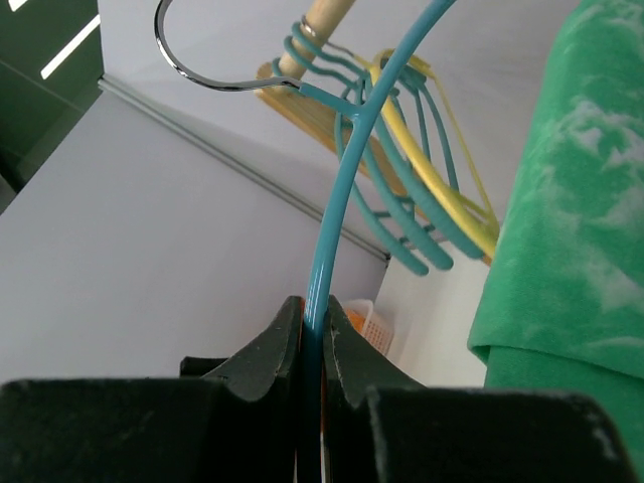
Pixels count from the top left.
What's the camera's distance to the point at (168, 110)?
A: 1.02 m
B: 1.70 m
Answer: A
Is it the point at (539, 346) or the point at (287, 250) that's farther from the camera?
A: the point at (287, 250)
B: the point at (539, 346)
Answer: A
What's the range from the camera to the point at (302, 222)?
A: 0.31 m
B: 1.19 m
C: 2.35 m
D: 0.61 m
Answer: B
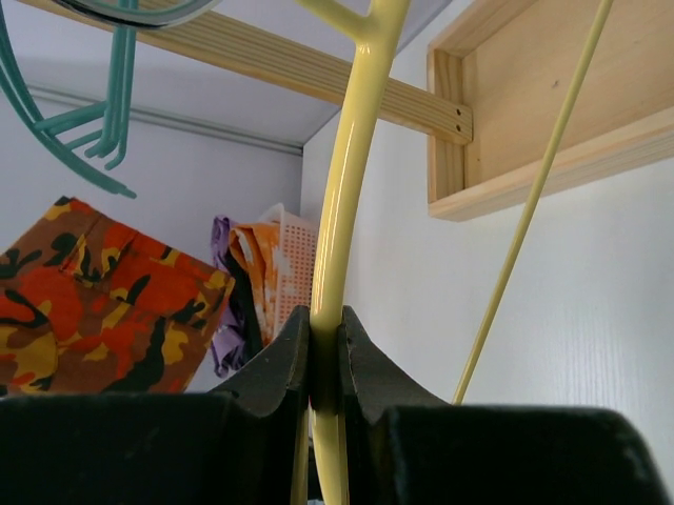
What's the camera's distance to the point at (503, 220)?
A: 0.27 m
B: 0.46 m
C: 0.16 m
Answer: B
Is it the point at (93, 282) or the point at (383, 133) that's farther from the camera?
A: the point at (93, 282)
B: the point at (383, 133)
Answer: B
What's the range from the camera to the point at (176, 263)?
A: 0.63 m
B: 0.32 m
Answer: A
